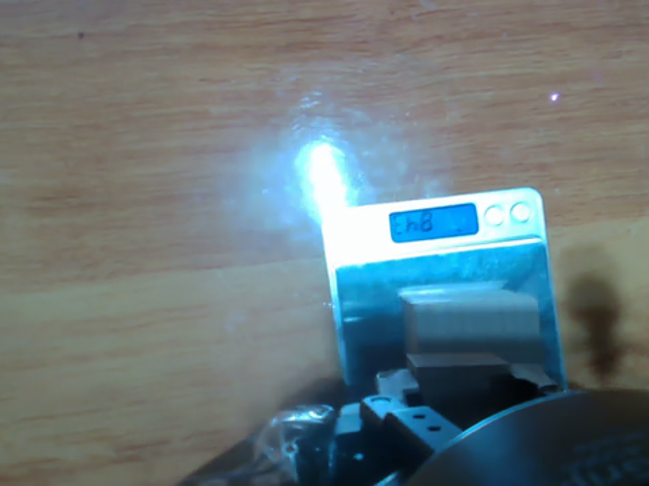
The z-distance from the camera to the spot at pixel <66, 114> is 12 in.
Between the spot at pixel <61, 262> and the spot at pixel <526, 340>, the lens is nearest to the spot at pixel <526, 340>.
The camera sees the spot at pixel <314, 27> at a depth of 12 in.
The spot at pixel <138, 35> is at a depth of 12 in.
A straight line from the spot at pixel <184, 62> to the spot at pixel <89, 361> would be 6 in long.
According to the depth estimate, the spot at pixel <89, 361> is 12 in from the camera.
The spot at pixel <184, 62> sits 12 in from the camera.
